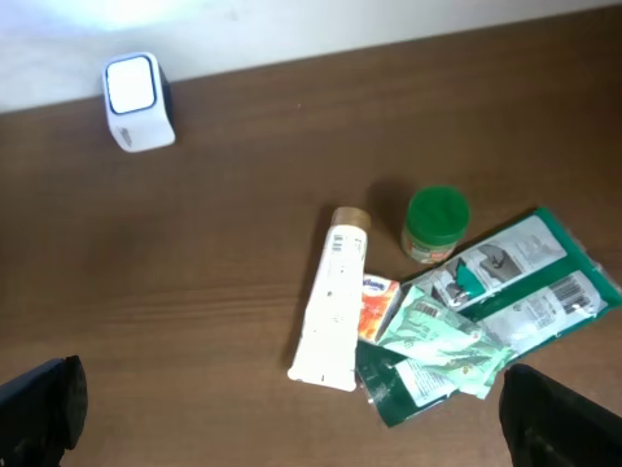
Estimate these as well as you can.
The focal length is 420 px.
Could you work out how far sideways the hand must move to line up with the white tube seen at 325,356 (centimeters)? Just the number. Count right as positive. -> 4.6
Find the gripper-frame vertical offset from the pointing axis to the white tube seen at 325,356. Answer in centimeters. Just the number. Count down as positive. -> 24.8
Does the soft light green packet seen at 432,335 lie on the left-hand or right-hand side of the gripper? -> right
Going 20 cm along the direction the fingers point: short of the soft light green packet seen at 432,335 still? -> yes
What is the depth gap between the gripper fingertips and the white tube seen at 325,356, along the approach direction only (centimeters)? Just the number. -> 29.7
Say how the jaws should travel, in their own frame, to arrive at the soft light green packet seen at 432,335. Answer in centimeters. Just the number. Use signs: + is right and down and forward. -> 15.8, 21.5, 29.2
